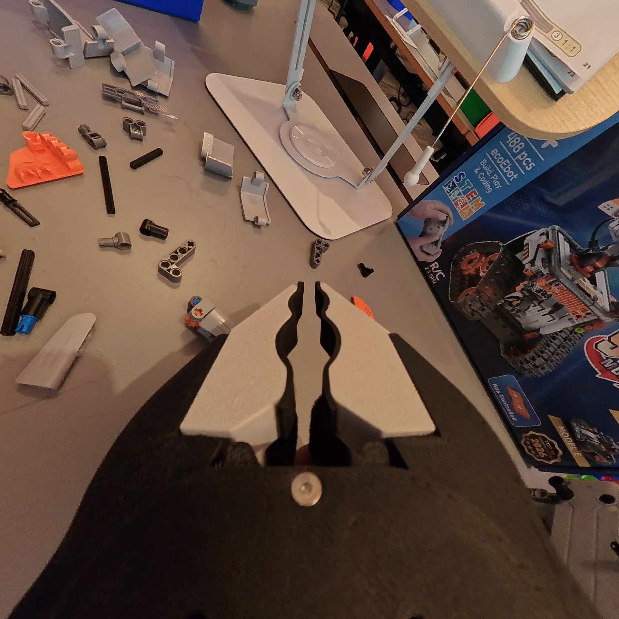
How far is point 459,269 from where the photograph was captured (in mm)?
293

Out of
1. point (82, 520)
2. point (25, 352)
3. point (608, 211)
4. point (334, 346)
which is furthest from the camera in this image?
point (608, 211)

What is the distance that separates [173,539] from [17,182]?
0.210m

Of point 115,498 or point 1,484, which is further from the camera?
point 1,484

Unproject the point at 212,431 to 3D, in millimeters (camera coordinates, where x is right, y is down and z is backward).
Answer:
(-24, 30, -63)

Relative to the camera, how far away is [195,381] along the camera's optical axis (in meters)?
0.075

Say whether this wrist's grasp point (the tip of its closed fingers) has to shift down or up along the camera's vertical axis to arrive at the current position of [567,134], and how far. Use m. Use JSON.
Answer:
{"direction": "up", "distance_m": 0.102}

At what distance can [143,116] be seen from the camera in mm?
216

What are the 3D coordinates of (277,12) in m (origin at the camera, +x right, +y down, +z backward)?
(-0.056, -0.514, -0.449)

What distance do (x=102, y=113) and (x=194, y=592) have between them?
28.7 cm

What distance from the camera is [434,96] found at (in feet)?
0.709

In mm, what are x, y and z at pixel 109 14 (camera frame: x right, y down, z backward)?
(-163, -240, -211)

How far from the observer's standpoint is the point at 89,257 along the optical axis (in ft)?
0.506

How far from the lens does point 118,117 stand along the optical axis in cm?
20.4

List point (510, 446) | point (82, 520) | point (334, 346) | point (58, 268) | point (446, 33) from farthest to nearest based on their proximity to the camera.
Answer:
point (510, 446), point (446, 33), point (58, 268), point (334, 346), point (82, 520)

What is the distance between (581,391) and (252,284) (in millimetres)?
300

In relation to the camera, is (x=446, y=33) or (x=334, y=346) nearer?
(x=334, y=346)

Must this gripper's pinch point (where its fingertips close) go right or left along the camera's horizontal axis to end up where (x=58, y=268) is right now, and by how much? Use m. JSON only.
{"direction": "left", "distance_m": 0.140}

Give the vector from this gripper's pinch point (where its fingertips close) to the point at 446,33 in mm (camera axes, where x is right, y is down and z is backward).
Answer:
(89, -165, -17)

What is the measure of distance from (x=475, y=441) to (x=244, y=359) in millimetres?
66

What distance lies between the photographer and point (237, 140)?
26.3cm

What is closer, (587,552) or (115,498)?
(115,498)

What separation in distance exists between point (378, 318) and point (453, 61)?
19.8cm

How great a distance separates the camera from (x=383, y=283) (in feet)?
0.930

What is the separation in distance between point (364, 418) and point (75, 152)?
0.224 meters

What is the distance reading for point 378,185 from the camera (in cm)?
36.1

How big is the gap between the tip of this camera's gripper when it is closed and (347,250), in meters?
0.138
